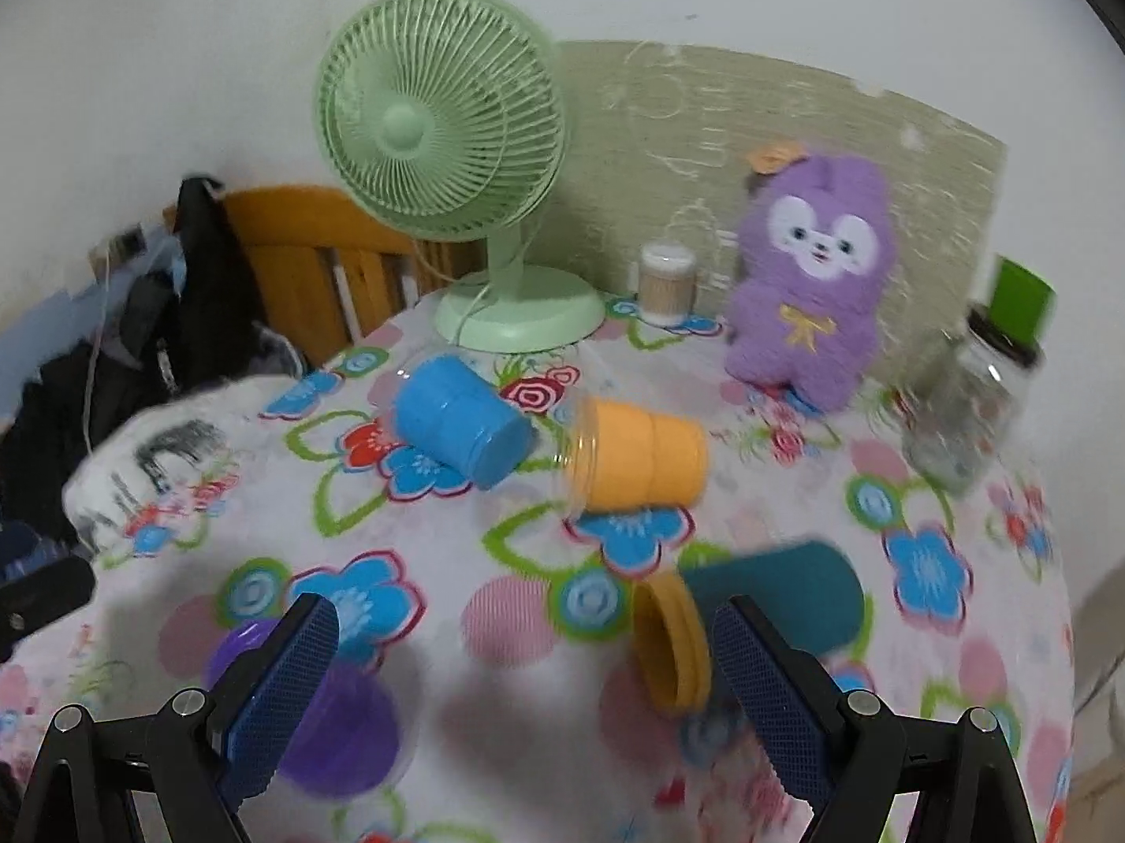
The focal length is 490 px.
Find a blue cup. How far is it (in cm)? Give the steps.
Pixel: (447, 411)
Edge pixels: (406, 378), (512, 470)
Span in the image = sqrt((512 - 406)^2 + (470 - 378)^2) = 140 px
Real span ≈ 8.9 cm
Distance from the camera = focal length * real span / span in the image = 490 * 8.9 / 140 = 31.1 cm
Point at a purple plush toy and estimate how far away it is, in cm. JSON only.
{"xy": [814, 236], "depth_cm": 29.6}
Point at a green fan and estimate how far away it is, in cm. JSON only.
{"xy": [438, 102], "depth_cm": 25.2}
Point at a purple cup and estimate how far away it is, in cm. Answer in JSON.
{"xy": [346, 741], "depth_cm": 15.4}
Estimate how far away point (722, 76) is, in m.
0.301
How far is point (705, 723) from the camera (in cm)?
19.6
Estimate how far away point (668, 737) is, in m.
0.193
